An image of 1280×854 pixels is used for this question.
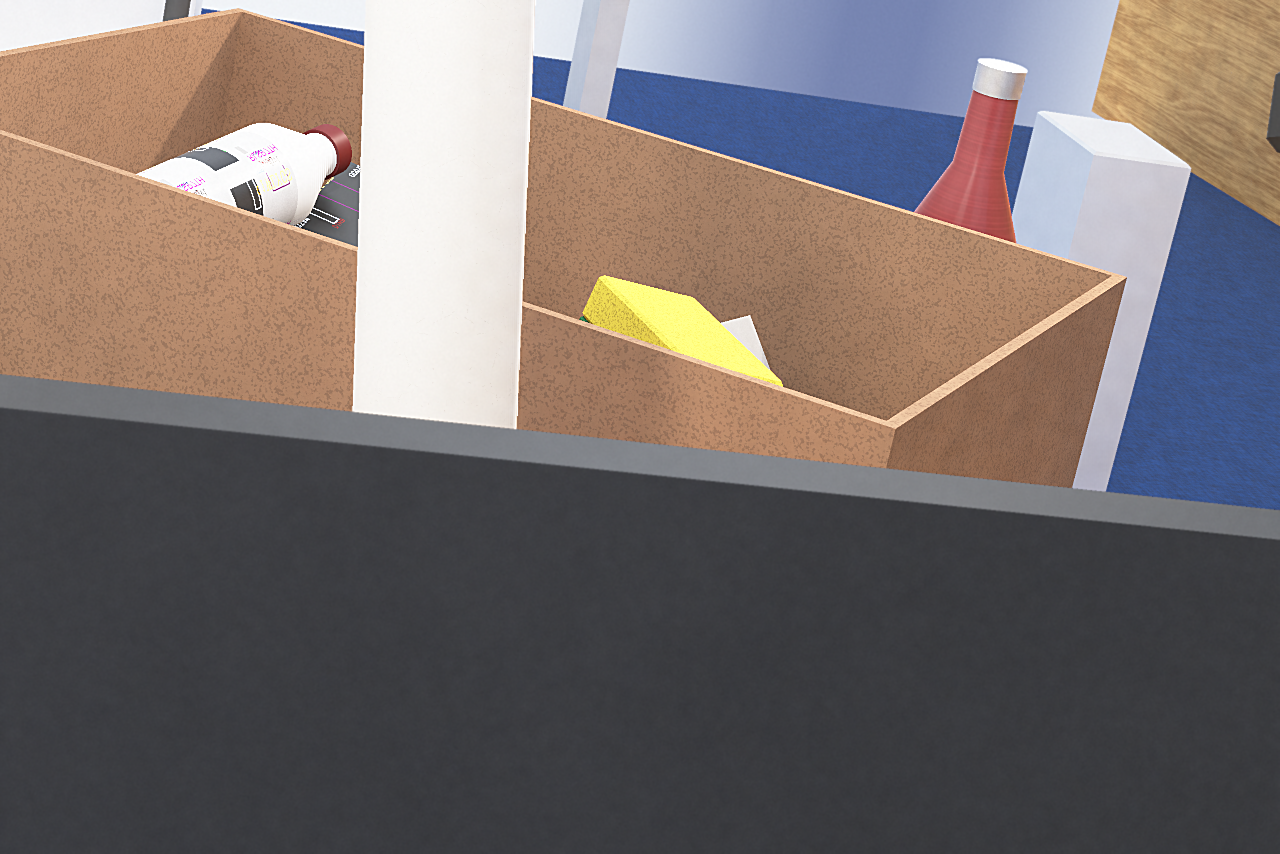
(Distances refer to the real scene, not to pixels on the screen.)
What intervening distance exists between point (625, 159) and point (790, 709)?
1.191 m

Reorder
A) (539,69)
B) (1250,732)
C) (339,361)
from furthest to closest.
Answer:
(539,69), (339,361), (1250,732)

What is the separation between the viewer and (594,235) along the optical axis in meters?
1.877

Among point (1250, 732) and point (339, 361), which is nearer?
point (1250, 732)

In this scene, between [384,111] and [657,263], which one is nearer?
[384,111]

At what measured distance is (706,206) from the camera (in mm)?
1842

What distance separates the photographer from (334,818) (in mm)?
672

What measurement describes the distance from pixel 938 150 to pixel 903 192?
0.442 meters

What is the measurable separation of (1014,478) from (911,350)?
0.180 meters

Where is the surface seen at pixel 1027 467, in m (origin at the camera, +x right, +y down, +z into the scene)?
(0.212, 0.022, 1.670)

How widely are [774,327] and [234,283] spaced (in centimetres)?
42.4

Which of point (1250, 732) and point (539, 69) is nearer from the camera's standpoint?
point (1250, 732)

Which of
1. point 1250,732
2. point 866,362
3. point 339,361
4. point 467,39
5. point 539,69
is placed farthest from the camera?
point 539,69

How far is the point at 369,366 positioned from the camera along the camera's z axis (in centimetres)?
118.4

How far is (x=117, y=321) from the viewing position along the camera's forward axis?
5.115 feet

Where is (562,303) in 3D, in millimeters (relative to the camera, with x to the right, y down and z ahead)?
(-48, -77, 1896)

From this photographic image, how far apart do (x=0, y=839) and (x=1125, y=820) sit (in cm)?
26.0

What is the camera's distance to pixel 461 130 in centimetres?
115.3

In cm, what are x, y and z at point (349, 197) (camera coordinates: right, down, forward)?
(-16.8, -13.3, 176.9)

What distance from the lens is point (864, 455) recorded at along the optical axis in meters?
1.406

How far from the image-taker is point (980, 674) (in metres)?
0.698

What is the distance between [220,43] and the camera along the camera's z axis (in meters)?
1.932

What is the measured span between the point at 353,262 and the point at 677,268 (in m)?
0.399
